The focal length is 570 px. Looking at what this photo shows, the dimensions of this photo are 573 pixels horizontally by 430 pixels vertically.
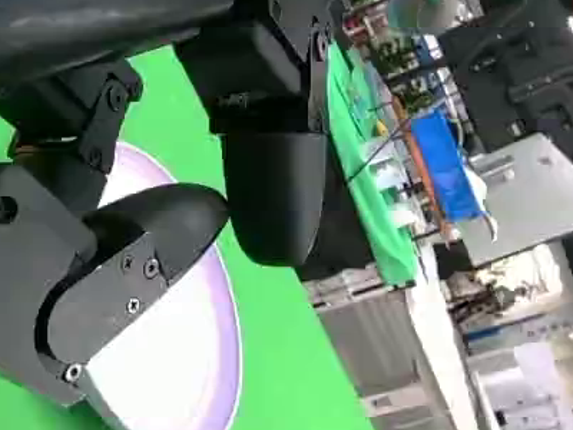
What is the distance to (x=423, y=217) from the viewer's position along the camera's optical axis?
1200mm

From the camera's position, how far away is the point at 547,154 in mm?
1653

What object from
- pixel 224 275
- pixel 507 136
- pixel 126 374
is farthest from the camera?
pixel 507 136

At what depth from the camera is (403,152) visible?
1184mm

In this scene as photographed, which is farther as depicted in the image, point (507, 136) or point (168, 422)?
point (507, 136)

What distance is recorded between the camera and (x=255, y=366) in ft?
1.665

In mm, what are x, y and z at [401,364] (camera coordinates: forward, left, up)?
(1381, -268, -351)

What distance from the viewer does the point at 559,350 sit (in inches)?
216.83

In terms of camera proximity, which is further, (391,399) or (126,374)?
(391,399)

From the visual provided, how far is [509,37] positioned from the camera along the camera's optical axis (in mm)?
2355

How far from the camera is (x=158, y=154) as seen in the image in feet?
1.538

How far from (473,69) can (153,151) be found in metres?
2.200

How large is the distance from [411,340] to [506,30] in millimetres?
1640

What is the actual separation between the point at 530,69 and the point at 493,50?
170 mm

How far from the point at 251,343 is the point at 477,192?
80.5 centimetres

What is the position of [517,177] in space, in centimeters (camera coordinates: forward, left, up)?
(161.6, -64.4, 10.9)

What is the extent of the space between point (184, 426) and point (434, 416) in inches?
46.66

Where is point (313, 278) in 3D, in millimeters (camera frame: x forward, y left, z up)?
(1181, -52, -129)

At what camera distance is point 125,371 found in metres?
0.322

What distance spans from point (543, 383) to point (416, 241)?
4697 mm

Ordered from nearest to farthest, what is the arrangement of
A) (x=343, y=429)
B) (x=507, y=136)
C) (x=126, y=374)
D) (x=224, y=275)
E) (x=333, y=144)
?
(x=126, y=374), (x=224, y=275), (x=343, y=429), (x=333, y=144), (x=507, y=136)

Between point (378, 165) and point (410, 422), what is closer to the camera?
point (378, 165)

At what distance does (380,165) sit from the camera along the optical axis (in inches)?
45.07
